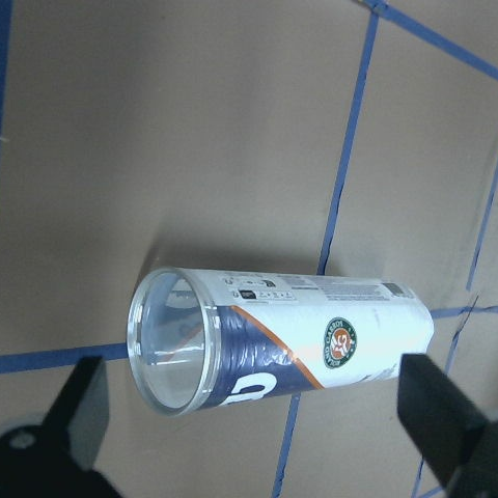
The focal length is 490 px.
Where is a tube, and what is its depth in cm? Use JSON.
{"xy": [282, 336], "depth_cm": 24.9}
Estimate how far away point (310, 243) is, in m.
0.355
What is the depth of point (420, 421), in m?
0.128
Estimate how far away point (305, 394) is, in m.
0.394
